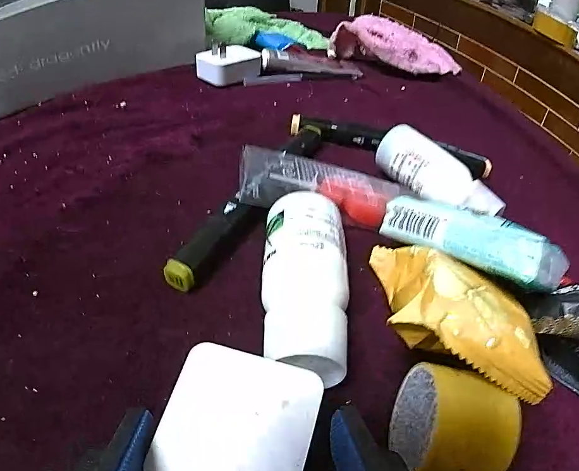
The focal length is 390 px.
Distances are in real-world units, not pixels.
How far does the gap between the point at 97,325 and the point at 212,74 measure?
248mm

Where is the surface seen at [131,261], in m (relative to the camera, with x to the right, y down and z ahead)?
(-0.074, 0.010, 0.172)

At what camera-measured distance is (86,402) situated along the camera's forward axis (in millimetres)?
121

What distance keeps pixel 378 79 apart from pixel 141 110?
238 mm

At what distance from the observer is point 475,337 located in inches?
4.33

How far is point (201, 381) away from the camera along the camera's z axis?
4.30 inches

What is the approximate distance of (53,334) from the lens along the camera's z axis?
0.14 m

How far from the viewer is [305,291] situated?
0.446 feet

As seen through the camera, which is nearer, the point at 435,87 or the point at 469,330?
the point at 469,330

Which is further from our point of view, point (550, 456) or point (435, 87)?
point (435, 87)

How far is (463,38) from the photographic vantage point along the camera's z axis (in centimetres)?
89.9

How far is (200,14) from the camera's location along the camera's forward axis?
32.0 centimetres

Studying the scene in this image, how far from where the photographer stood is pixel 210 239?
0.557 ft

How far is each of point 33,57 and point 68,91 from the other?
0.169 ft

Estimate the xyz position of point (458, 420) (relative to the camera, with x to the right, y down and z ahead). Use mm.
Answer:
(52, 51, 97)

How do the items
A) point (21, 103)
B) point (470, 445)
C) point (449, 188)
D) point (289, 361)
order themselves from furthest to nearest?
1. point (21, 103)
2. point (449, 188)
3. point (289, 361)
4. point (470, 445)

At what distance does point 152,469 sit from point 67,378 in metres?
0.06

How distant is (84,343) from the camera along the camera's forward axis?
0.14 m

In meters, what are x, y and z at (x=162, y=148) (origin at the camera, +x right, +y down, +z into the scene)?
(-0.082, -0.061, 0.244)

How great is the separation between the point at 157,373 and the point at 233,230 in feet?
0.24

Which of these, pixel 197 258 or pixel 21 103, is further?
pixel 21 103

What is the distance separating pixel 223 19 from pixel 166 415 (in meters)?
0.48

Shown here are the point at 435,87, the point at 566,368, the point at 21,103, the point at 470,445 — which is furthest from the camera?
the point at 435,87
